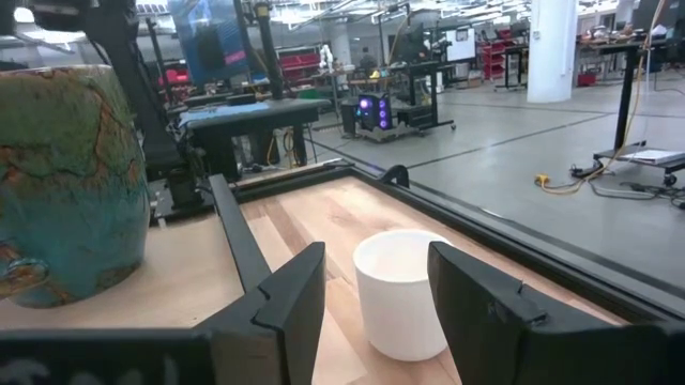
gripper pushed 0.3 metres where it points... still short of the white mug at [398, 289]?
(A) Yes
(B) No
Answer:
B
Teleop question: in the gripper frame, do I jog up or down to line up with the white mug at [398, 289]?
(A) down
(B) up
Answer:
A
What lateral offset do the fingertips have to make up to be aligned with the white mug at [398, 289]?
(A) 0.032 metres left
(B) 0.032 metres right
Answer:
B
